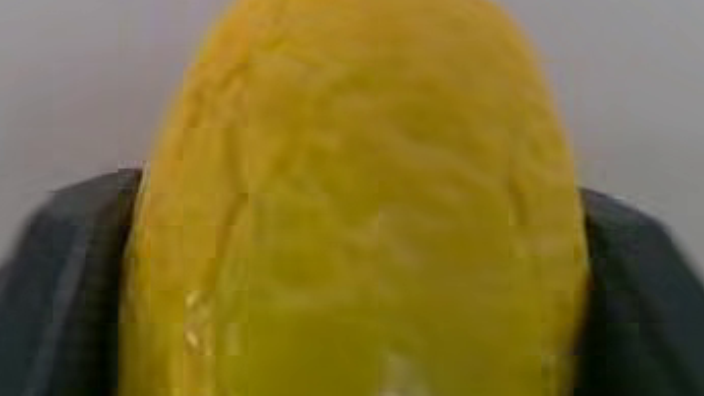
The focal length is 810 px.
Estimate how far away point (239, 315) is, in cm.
6.0
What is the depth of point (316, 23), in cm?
7.3
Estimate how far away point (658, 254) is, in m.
0.070
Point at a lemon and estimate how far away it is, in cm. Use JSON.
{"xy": [355, 287], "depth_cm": 6.0}
